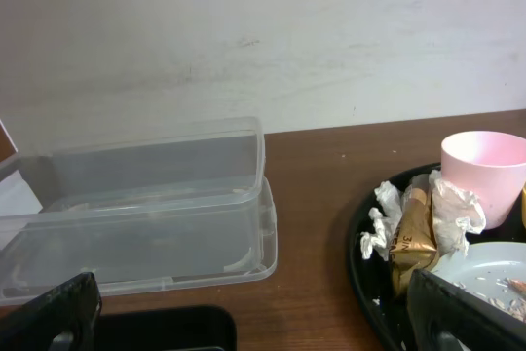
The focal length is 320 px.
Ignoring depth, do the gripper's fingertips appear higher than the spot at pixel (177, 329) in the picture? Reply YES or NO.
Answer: YES.
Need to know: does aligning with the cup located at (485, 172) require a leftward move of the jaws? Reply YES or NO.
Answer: NO
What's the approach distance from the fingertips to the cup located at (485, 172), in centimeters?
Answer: I'd say 19.1 centimeters.
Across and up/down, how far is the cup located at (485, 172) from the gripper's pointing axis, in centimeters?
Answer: Shift 21.1 centimeters to the right and 5.1 centimeters down.
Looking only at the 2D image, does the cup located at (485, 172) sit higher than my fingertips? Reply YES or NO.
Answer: YES.
